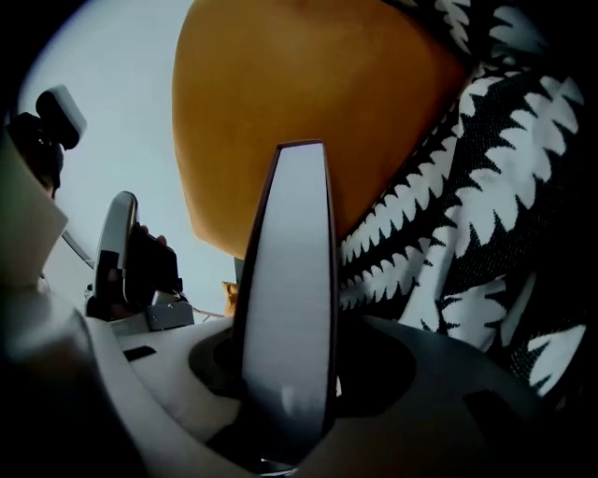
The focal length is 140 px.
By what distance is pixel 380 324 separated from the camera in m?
0.069

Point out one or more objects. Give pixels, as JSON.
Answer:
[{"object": "book", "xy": [285, 300]}]
